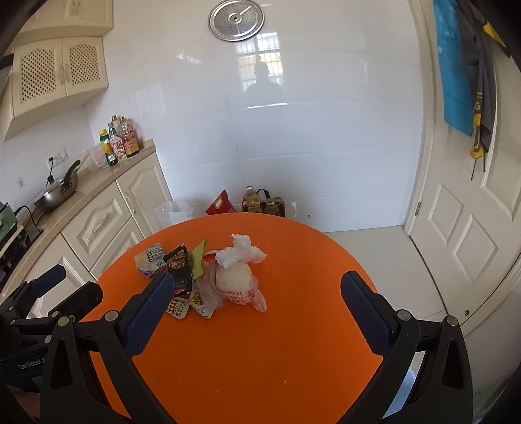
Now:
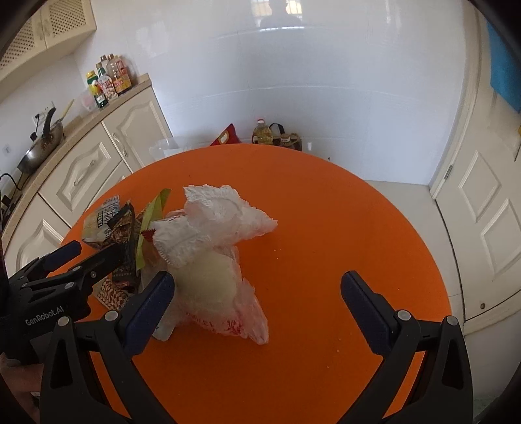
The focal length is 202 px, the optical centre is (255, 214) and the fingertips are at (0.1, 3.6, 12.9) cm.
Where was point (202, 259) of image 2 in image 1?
[235, 265]
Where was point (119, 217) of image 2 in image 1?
[173, 254]
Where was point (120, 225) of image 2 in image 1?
[175, 258]
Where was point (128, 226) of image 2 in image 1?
[182, 258]
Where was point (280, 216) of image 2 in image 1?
[269, 253]
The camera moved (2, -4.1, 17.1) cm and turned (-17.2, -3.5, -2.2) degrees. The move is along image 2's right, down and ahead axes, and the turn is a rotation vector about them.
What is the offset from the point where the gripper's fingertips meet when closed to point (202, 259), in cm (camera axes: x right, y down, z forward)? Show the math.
Match in image 1: (235, 265)
Lens distortion: small
With the camera's turn undone = (235, 265) rotated by (17.2, 3.5, 2.2) degrees = (247, 203)
Disparity in y = 203 − 259 = -56 px
Pixels from centre = 203 − 214 = -11 px
Depth = (focal length × move down − pixels from centre × move ahead) / disparity = (202 × (-4.1) − (-11) × 17.1) / (-56) = (-828.2 − (-188.1)) / (-56) = -640.1 / (-56) = 11.4 cm
Right of the camera = (x − centre x) × depth / focal length = (202 − 255) × 11.4 / 202 = -3.0 cm
Down from the camera = (y − centre y) × depth / focal length = (259 − 214) × 11.4 / 202 = 2.5 cm
From the fingertips = (right, down, depth) − fingertips = (-3.0, 2.5, 11.4) − (0.1, 3.6, 12.9) = (-3.1, -1.1, -1.5) cm
Between the fingers? maybe
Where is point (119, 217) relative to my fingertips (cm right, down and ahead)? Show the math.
Match in image 1: (173, 254)
Lens distortion: too large to triangulate
Estimated depth ≈ 18.3 cm
Right of the camera ≈ -14.8 cm
Down from the camera ≈ 0.3 cm
From the fingertips = (right, down, depth) − fingertips = (-14.8, 0.3, 18.3) − (0.1, 3.6, 12.9) = (-14.9, -3.3, 5.4) cm
Between the fingers? no
